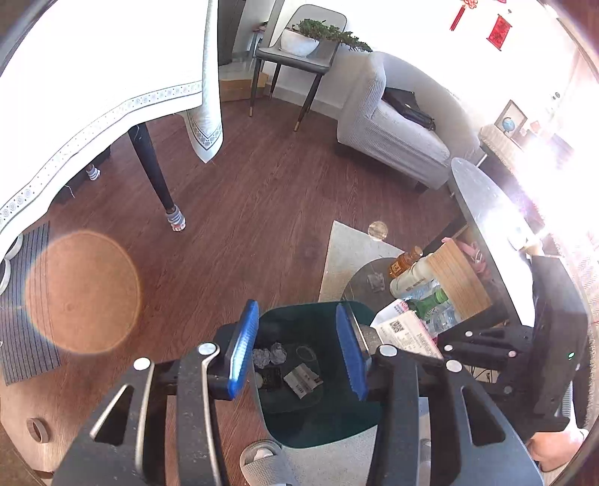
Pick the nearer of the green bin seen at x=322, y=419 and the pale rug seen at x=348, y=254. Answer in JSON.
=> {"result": "green bin"}
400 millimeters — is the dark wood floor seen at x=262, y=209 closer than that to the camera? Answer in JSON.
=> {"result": false}
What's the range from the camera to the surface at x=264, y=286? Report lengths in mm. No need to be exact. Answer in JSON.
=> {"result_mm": 653}
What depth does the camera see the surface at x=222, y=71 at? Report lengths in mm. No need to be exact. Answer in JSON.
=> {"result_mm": 1652}
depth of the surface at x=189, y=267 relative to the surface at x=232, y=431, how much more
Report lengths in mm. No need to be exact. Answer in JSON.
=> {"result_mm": 208}
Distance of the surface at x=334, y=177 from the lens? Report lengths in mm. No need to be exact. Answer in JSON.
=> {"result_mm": 1053}
